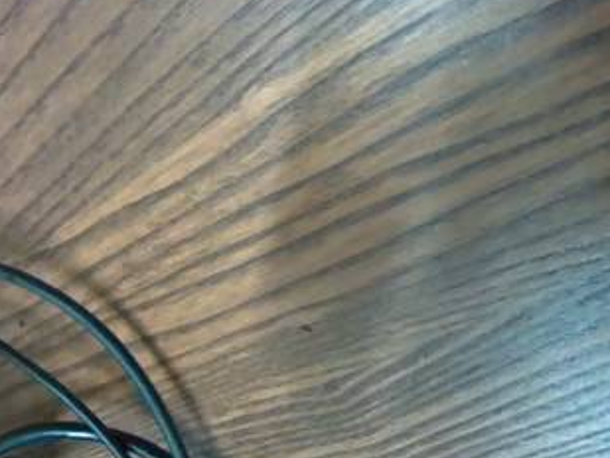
- the point at <372, 216> depth value: 148 millimeters
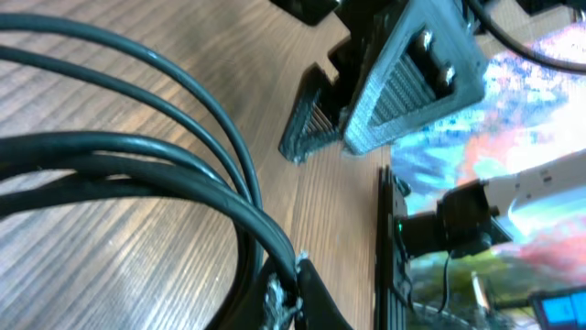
- the point at <383, 214> depth value: 491 millimeters
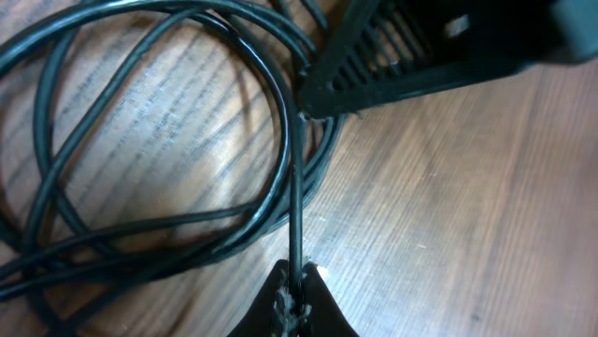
- the point at <325, 184> depth value: 148 millimeters
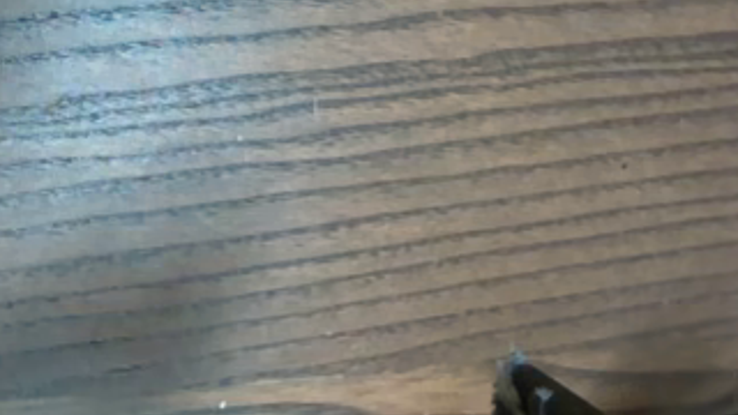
- the point at <217, 185> depth value: 157 millimeters
